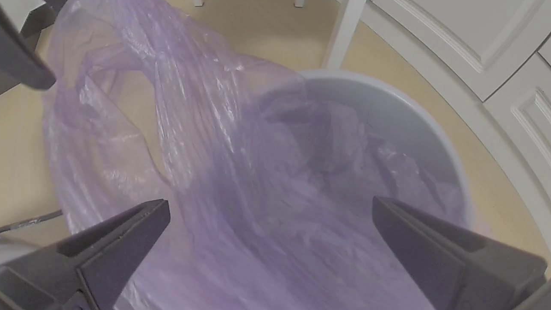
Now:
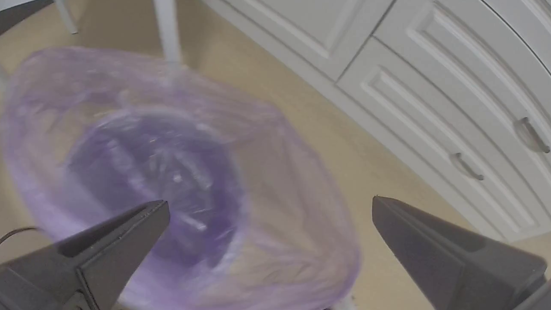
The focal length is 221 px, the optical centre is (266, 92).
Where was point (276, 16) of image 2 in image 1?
[427, 19]
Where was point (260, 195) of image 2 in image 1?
hidden
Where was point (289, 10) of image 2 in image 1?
[446, 14]
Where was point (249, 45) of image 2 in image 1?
[386, 48]
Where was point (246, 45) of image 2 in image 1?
[383, 47]
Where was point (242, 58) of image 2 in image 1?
[379, 60]
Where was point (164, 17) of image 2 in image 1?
out of view
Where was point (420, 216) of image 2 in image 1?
on the gripper
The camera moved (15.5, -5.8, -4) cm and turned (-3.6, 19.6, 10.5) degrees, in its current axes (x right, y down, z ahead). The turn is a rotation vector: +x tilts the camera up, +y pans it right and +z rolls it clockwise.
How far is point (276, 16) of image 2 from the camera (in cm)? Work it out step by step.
Same point in image 1: (427, 19)
Lens distortion: too large to triangulate
Depth ~ 58.1 cm
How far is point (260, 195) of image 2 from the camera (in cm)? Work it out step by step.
Same point in image 1: hidden, so can't triangulate
Depth ~ 45.7 cm
